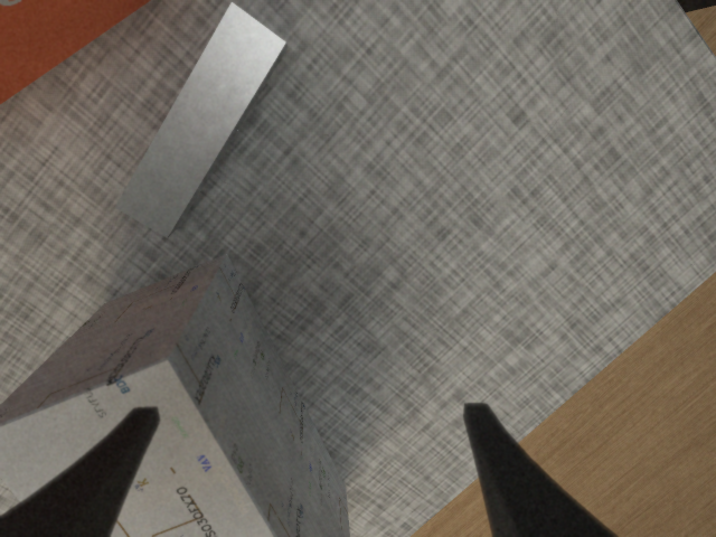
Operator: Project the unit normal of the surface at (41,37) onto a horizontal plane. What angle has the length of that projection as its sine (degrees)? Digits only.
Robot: 90
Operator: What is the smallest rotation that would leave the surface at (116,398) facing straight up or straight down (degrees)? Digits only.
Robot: 0
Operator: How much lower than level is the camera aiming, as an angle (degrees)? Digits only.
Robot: 71
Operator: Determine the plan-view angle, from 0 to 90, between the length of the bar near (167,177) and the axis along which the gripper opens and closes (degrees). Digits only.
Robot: 54
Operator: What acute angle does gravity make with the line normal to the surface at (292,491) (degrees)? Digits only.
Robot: 90
